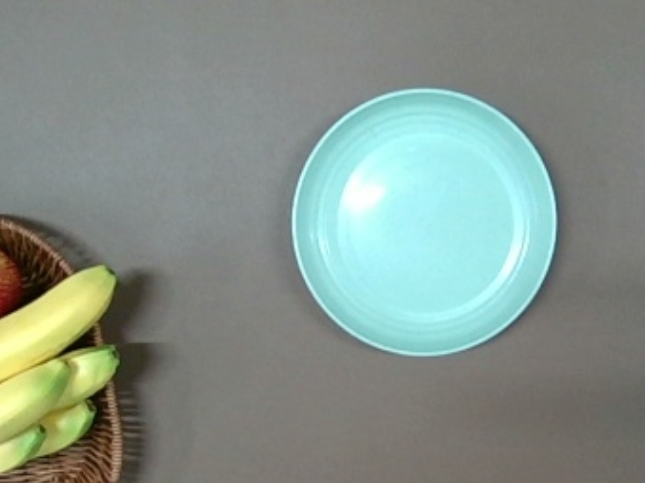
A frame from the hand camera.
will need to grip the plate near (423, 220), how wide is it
roughly 199 millimetres
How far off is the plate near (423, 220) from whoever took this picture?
roughly 568 millimetres
